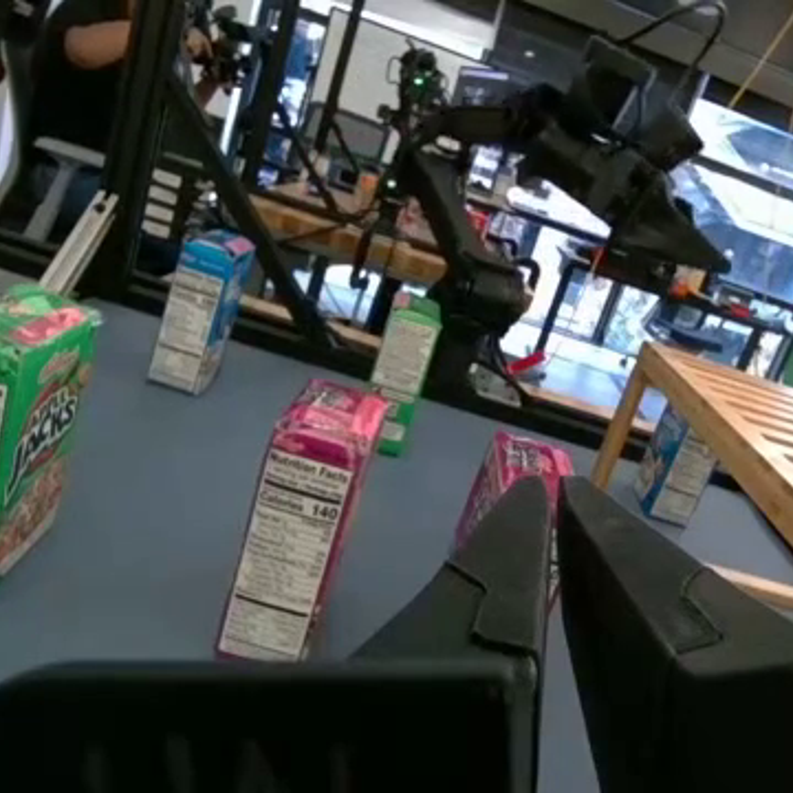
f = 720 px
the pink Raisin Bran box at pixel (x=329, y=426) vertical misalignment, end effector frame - 5.9 centimeters down
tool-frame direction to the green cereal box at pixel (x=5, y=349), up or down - down
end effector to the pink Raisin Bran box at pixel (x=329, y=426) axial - 18.2 centimeters
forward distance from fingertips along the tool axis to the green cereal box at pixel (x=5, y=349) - 16.6 centimeters
